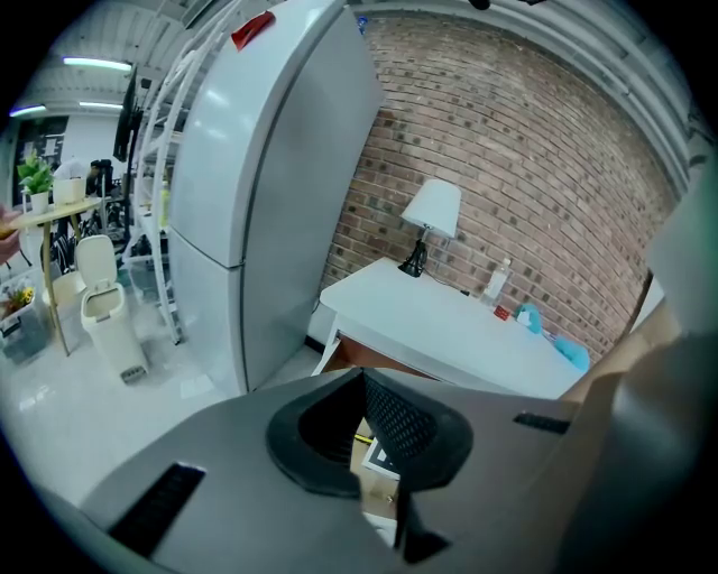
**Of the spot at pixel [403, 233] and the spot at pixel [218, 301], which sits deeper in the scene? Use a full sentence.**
For the spot at pixel [403, 233] versus the spot at pixel [218, 301], the deeper object is the spot at pixel [403, 233].

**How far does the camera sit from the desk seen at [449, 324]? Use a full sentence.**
In camera coordinates, the desk seen at [449, 324] has a depth of 37.4 cm.

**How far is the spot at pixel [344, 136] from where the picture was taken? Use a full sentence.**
Seen from the camera, the spot at pixel [344, 136] lies at a depth of 50.7 cm.

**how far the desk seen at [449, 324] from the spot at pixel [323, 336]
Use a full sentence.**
The Euclidean distance from the desk seen at [449, 324] to the spot at pixel [323, 336] measures 83.3 cm.

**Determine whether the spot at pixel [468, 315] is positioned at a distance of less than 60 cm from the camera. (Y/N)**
Y

